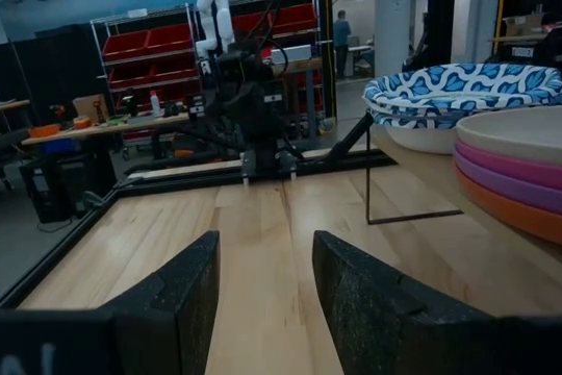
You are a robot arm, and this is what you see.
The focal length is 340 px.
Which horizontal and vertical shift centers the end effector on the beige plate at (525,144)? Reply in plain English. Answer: I'd say 133 mm right and 20 mm up.
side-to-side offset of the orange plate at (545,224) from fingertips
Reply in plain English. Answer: I'd say 147 mm right.
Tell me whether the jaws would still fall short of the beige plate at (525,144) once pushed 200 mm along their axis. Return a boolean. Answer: false
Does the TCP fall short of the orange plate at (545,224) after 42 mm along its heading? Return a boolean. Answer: true
